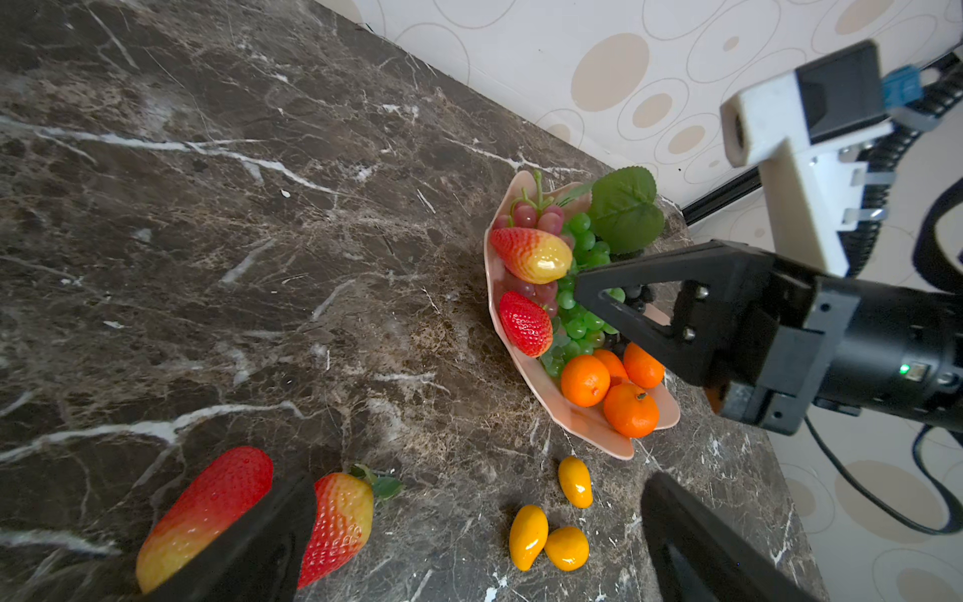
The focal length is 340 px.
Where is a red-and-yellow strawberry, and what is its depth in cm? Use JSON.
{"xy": [532, 255], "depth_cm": 20.2}
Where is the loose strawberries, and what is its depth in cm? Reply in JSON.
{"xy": [339, 520], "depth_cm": 17.0}
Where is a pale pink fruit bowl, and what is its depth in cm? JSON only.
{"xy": [573, 423], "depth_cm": 26.8}
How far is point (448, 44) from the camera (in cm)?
40.3
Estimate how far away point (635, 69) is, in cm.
46.7
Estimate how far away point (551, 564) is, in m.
0.264
